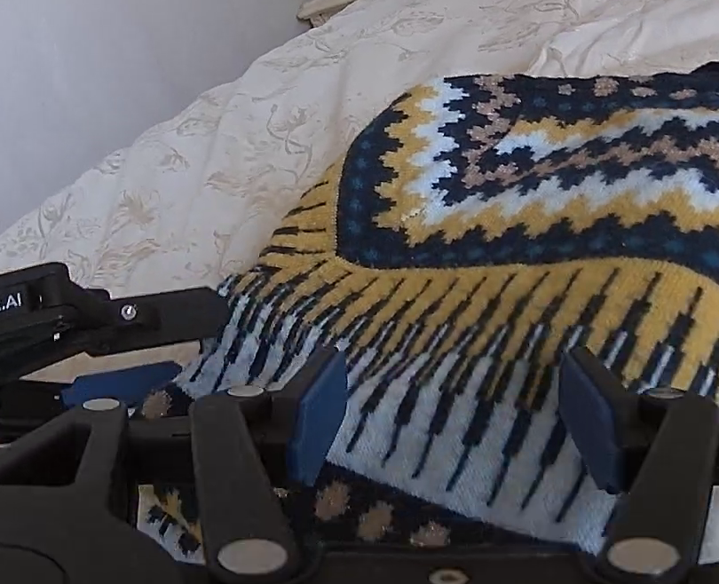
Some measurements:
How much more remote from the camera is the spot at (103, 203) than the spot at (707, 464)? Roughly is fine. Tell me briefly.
My estimate is 48 cm.
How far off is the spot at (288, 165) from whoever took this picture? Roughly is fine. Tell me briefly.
Looks like 52 cm.
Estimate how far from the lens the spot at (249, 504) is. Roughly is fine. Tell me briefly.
The depth is 7 cm.
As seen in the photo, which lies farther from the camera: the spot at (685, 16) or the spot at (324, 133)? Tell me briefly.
The spot at (324, 133) lies farther out.
